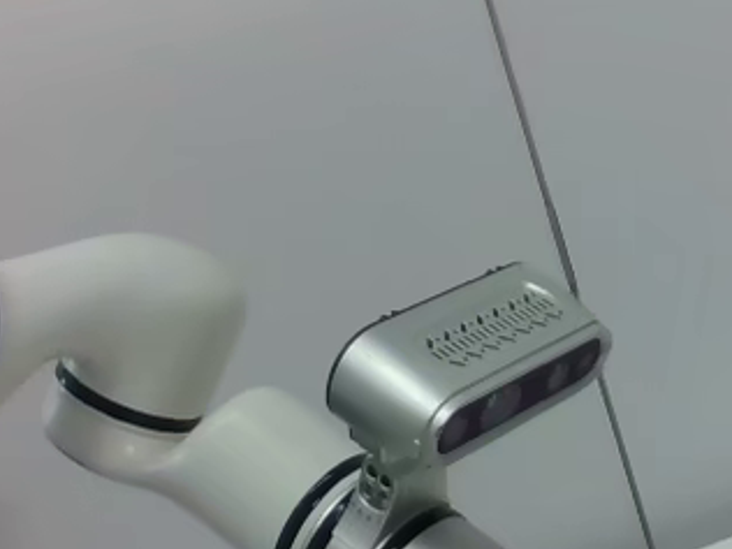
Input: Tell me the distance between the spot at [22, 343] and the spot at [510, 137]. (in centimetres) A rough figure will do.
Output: 38 centimetres
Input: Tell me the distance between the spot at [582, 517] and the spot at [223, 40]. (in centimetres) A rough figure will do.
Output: 34 centimetres
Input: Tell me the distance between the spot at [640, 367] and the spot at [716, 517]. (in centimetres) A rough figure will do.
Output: 11 centimetres
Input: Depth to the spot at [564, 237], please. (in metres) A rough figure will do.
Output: 0.80 metres
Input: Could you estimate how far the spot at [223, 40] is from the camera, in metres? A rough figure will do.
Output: 0.77 metres
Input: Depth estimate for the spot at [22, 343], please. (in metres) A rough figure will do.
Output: 0.48 metres
